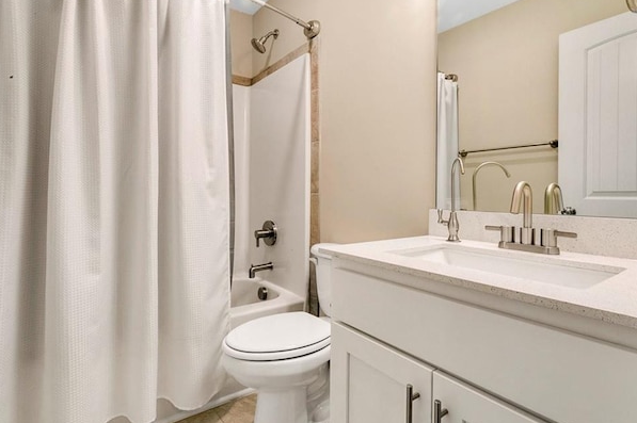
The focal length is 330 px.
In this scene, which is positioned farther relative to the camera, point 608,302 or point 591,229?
point 591,229

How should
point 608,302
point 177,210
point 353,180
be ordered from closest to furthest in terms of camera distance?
point 608,302 < point 177,210 < point 353,180

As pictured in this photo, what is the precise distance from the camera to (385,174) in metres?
1.50

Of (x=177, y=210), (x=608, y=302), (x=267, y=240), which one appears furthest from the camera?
(x=267, y=240)

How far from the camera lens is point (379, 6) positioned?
1.49 m

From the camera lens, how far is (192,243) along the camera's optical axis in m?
1.36

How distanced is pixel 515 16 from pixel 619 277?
90cm

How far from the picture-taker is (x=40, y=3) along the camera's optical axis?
1.16 metres

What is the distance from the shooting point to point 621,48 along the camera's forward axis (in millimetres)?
900

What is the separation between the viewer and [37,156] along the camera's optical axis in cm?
117

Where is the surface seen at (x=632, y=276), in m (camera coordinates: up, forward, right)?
(-0.13, 0.68, 0.63)

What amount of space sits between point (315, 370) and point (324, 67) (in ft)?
4.78

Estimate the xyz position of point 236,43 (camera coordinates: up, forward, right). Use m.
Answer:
(1.26, 2.45, -0.61)

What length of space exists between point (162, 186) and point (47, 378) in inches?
30.7

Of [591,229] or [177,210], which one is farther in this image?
[177,210]

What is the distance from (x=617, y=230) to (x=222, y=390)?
5.39 feet

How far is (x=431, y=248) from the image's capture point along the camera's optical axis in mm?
1100

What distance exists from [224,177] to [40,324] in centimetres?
87

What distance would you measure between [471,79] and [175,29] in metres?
1.20

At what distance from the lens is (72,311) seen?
1.11 metres

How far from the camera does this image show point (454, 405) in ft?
2.17

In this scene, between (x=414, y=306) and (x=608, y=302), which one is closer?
(x=608, y=302)

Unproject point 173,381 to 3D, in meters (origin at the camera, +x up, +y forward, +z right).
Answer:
(-0.72, 1.37, -0.61)
